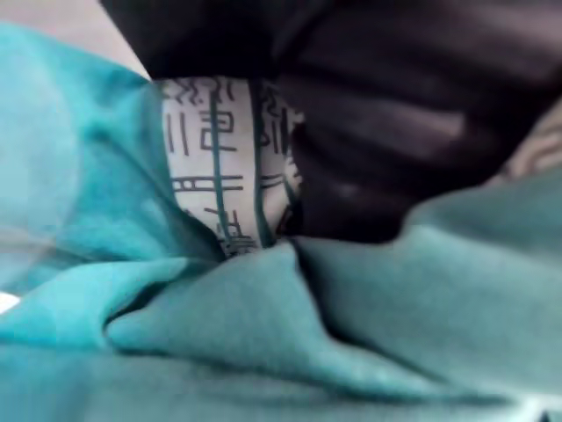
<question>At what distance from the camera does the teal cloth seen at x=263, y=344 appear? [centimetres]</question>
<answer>roughly 5.8 cm</answer>
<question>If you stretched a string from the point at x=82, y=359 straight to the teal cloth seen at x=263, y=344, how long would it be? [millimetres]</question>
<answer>roughly 47 mm</answer>
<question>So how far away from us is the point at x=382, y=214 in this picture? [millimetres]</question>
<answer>roughly 61 mm</answer>
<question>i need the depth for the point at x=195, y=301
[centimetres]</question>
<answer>roughly 6.5 cm</answer>
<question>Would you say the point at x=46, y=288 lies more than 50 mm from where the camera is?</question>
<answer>yep</answer>
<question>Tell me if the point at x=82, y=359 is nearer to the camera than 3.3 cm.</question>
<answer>nope</answer>
